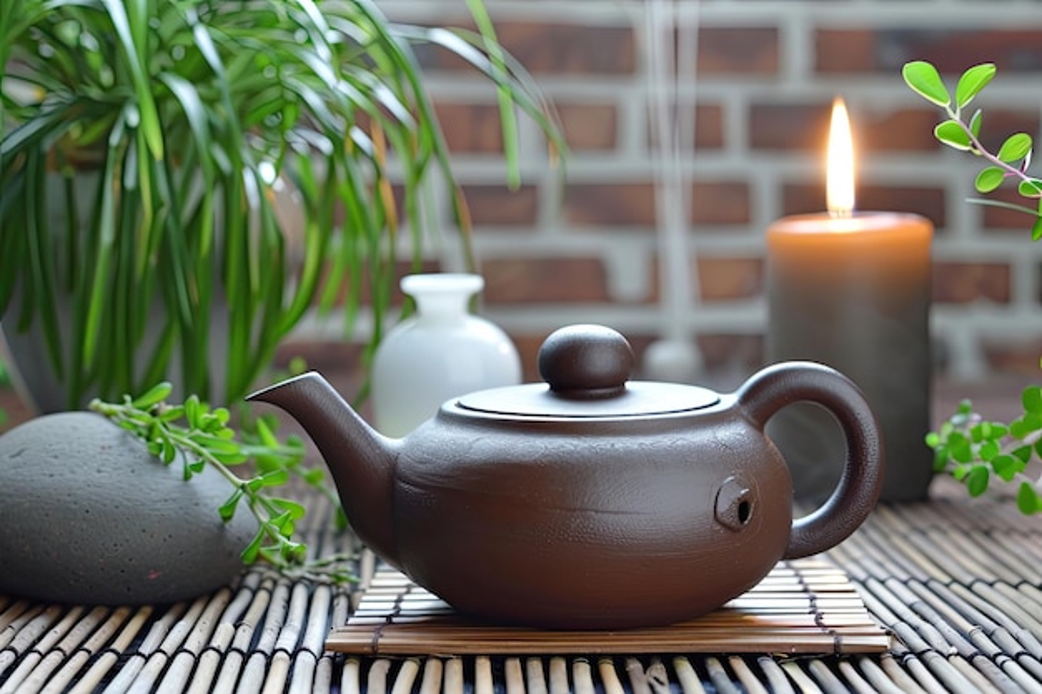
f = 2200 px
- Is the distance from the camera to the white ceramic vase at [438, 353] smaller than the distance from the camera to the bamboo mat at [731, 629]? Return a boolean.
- false
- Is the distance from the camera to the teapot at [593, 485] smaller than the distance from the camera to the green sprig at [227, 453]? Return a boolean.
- true
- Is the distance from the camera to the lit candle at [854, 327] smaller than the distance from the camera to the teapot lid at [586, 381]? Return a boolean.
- false
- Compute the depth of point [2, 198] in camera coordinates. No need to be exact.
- about 79 centimetres
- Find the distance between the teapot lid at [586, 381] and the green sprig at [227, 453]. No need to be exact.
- about 13 centimetres
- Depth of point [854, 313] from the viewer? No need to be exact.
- about 82 centimetres
